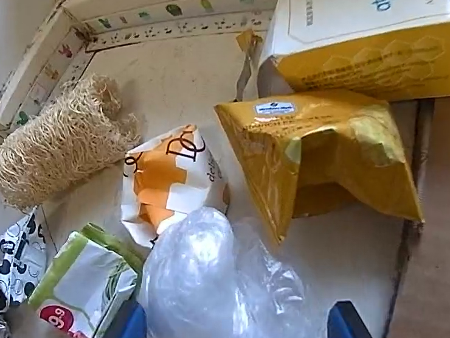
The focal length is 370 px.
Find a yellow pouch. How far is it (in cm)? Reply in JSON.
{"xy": [327, 156], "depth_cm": 11.5}
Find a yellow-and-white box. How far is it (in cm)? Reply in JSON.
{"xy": [411, 35], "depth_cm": 11.1}
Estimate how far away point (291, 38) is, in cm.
13.5
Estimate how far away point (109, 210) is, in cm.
19.7
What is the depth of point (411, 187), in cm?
11.3
